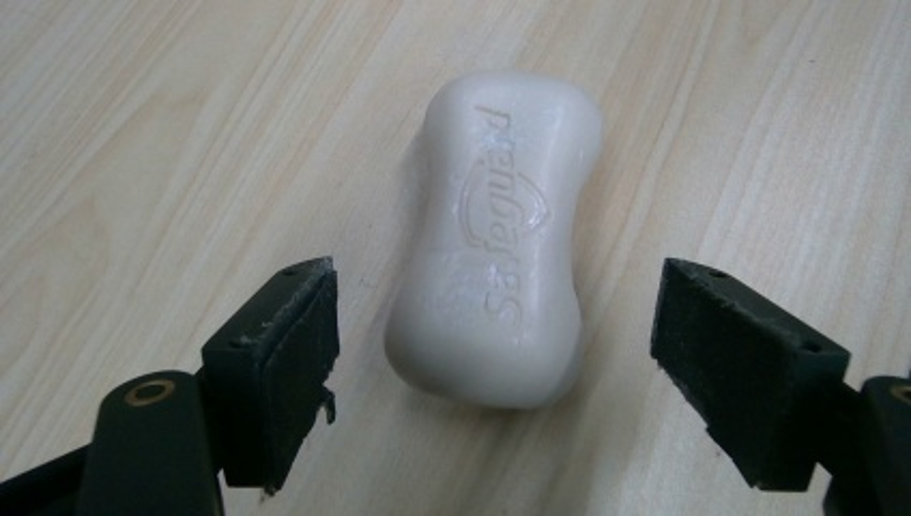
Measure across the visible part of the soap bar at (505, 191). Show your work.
Real span ≈ 8.9 cm
Edges: (475, 403), (522, 74)
Apparent span = √((522 - 475)² + (403 - 74)²) = 332 px
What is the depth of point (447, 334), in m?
0.110
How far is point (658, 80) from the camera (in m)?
0.156
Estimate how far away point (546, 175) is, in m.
0.120
